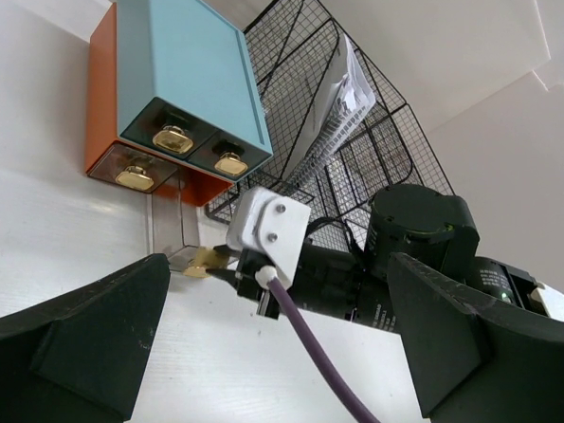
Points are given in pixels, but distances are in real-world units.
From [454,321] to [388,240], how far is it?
0.155 m

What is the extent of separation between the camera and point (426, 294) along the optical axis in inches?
4.27

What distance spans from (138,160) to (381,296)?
0.291m

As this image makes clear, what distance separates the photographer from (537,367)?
59mm

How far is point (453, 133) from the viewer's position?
99.6 centimetres

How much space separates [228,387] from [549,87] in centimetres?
98.6

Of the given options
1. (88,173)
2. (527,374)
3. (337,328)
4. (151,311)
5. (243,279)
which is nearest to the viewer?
(527,374)

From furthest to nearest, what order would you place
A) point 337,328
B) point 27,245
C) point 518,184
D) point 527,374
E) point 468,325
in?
point 518,184, point 337,328, point 27,245, point 468,325, point 527,374

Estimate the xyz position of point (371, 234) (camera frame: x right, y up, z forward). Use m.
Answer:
(0.061, -0.016, 0.253)

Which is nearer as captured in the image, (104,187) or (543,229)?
(104,187)

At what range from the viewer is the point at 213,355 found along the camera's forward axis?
1.419 feet

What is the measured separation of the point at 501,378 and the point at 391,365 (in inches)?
29.30

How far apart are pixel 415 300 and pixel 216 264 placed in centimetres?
28.2

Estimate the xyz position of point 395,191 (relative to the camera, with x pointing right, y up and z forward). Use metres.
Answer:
(0.080, 0.014, 0.258)

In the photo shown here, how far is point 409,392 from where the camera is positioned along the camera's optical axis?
74.0cm

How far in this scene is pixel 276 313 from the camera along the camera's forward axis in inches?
11.19

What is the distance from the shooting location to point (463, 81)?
90.2cm

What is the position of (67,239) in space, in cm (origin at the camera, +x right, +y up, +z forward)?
(-21.2, -2.8, 36.8)

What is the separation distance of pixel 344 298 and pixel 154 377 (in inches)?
8.62

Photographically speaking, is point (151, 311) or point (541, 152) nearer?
point (151, 311)

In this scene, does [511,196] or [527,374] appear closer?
[527,374]

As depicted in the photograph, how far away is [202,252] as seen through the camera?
0.391 m

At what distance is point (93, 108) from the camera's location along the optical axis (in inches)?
17.31
